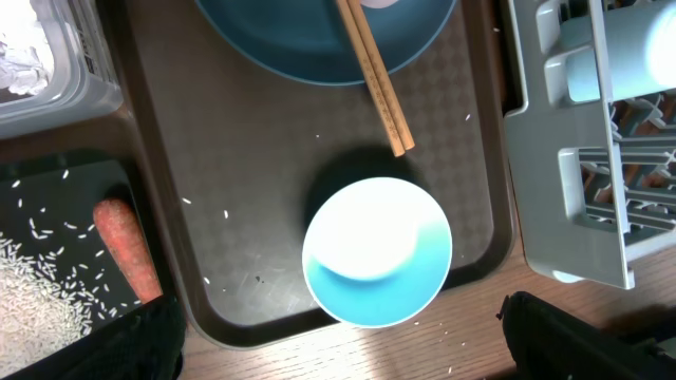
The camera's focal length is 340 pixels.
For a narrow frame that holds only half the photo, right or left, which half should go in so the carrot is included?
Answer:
left
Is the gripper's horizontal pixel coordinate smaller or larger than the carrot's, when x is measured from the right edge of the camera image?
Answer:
smaller
